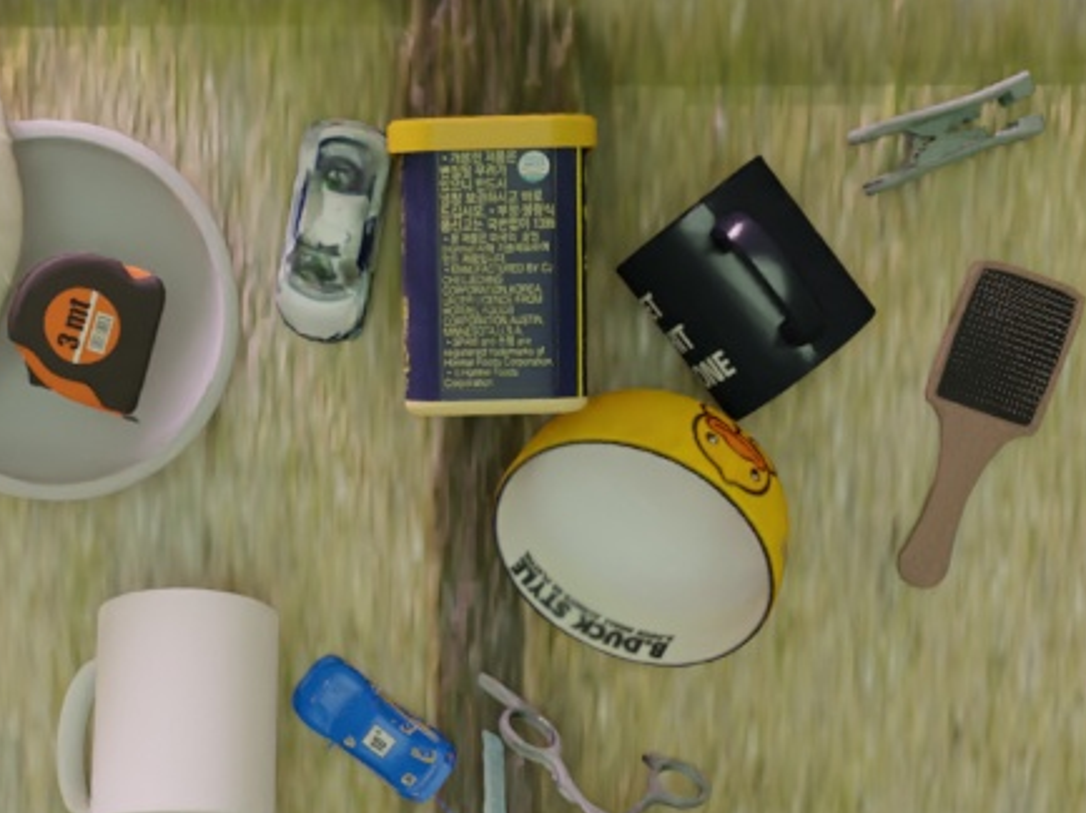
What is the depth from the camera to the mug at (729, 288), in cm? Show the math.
Opposite edges: (685, 209), (809, 373)
Real size parallel to the image plane: about 8.0 cm
Apparent size = sqrt((809 - 685)^2 + (373 - 209)^2) = 206 px
Focal length: about 2300 px
Depth = focal length * real size / apparent size = 2300 * 8.0 / 206 = 89.3 cm
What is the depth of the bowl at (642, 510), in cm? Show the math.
Opposite edges: (494, 527), (789, 527)
Real size parallel to the image plane: about 11.8 cm
Apparent size = 789 - 494 = 295 px
Depth = focal length * real size / apparent size = 2300 * 11.8 / 295 = 92.0 cm
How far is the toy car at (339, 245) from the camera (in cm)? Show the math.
Opposite edges: (349, 120), (312, 341)
Real size parallel to the image plane: about 9.1 cm
Apparent size = sqrt((349 - 312)^2 + (341 - 120)^2) = 224 px
Depth = focal length * real size / apparent size = 2300 * 9.1 / 224 = 93.4 cm
